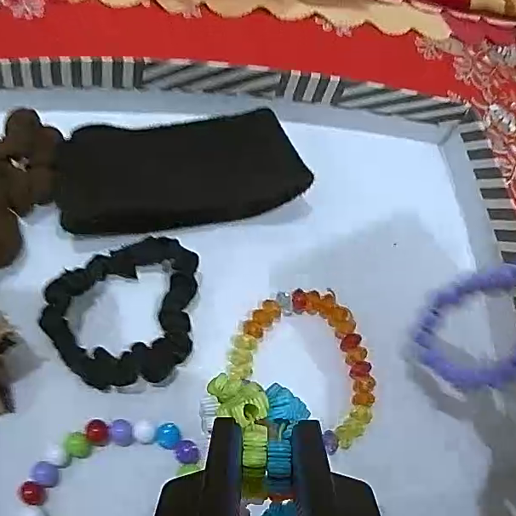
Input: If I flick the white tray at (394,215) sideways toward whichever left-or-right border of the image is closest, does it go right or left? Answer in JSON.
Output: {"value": "right"}
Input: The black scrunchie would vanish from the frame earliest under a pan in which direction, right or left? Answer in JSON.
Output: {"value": "right"}
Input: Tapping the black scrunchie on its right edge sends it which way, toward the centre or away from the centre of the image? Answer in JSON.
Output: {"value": "away from the centre"}
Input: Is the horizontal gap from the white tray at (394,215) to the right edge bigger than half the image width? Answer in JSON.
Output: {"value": "no"}
